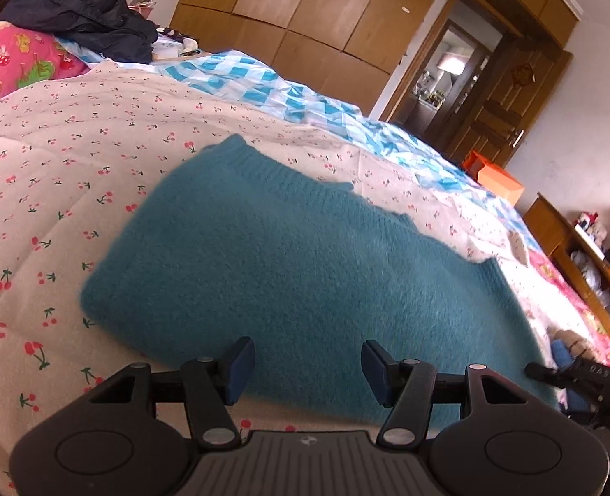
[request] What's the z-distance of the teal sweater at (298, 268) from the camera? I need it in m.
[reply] 0.206m
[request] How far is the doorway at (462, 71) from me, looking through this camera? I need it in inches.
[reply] 135.6in
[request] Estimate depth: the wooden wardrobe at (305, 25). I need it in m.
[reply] 1.683m
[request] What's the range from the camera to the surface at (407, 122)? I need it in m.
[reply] 4.865m
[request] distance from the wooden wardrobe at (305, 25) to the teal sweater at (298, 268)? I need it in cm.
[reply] 213.0cm
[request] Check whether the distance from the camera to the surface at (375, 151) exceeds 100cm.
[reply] no
